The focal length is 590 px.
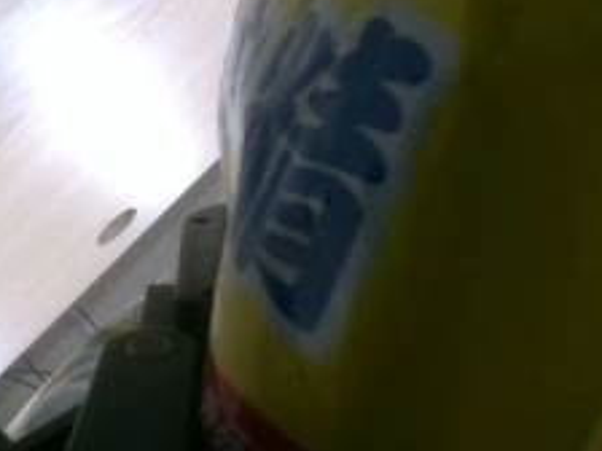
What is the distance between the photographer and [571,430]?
5.7cm

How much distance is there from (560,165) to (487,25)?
13 mm

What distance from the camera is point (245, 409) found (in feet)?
0.21

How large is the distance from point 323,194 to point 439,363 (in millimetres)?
19

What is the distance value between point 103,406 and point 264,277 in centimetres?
2.6

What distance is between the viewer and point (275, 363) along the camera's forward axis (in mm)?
63

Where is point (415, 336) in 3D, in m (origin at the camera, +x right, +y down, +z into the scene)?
(0.010, 0.010, 0.057)

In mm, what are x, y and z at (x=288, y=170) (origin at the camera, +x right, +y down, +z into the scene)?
(-1, -6, 62)

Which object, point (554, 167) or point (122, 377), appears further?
point (122, 377)

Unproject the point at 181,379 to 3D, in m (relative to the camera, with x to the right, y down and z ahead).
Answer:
(-0.016, 0.020, 0.075)

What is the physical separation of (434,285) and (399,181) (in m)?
0.01

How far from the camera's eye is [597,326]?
5.5 cm

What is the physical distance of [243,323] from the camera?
0.216 ft

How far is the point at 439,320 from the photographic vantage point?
5.6cm

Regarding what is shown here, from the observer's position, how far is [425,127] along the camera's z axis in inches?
2.14

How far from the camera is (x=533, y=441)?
0.06m

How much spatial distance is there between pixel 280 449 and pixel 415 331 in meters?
0.02

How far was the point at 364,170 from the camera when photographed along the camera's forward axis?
57 mm
